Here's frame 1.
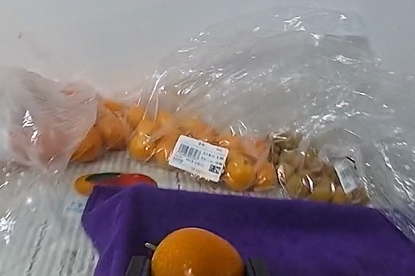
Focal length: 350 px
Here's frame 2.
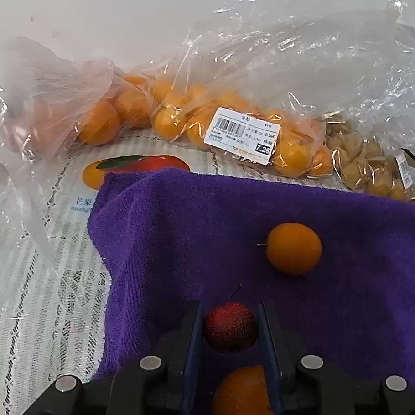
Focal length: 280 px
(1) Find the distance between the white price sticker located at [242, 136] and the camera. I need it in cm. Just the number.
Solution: 22.4
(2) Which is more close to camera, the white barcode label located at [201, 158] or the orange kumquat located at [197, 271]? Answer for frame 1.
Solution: orange kumquat
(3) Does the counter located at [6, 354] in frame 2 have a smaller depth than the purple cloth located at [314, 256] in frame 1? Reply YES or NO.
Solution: YES
